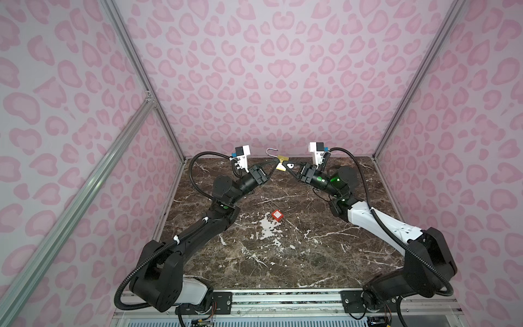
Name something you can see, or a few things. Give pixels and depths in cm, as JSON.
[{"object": "red safety padlock", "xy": [277, 215], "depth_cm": 96.0}]
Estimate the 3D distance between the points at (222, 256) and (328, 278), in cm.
44.0
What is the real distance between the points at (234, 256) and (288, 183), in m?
0.46
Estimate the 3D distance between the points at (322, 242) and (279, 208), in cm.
25.4
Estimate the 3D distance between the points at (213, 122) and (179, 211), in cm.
48.6
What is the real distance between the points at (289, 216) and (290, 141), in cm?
43.8
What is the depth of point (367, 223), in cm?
55.5
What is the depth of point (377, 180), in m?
1.12
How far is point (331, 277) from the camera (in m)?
0.81
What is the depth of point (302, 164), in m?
0.65
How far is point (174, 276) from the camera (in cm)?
42.4
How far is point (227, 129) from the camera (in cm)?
112.3
